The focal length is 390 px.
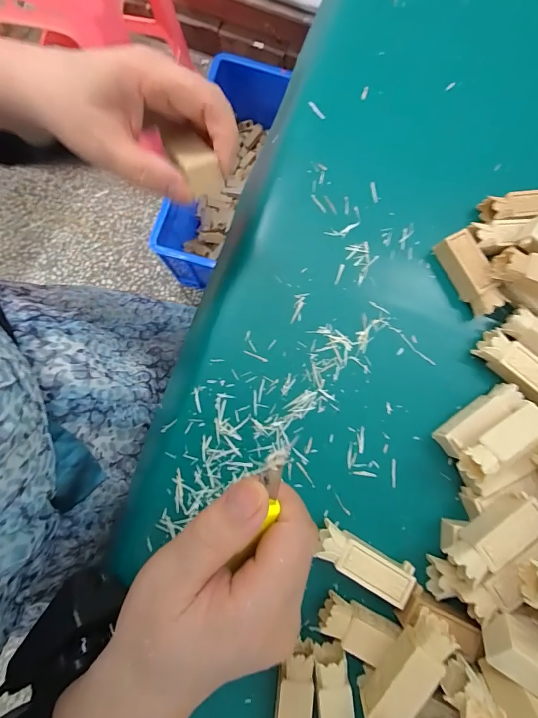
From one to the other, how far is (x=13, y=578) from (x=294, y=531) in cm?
16.3

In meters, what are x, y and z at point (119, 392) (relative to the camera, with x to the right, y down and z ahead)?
(-0.128, 0.028, 0.342)

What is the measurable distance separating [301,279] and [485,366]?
14.8cm

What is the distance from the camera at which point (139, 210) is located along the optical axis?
109.0cm

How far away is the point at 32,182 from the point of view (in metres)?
1.09

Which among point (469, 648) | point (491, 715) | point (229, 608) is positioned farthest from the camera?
point (469, 648)

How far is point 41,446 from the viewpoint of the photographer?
9.18 inches

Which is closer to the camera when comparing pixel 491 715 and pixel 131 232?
pixel 491 715

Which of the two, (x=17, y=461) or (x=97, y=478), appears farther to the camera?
(x=97, y=478)

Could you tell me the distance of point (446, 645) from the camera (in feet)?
0.67

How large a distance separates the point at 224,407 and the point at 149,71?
194 mm

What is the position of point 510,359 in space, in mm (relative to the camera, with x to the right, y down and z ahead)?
(166, 0, 255)

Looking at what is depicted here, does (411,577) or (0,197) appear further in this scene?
(0,197)

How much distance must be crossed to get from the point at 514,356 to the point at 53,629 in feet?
1.05

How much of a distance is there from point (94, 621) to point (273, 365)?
0.17m

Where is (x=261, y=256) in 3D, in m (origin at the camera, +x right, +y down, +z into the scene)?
(-0.005, -0.077, 0.283)

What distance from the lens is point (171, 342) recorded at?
0.45 meters

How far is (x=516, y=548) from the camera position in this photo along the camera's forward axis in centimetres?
22.1

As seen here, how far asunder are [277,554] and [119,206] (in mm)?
1146

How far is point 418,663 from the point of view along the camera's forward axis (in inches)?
8.19

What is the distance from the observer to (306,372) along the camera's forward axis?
269mm

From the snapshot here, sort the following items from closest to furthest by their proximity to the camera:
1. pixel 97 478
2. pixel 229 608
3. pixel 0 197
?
pixel 229 608 < pixel 97 478 < pixel 0 197

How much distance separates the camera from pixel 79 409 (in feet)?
1.02
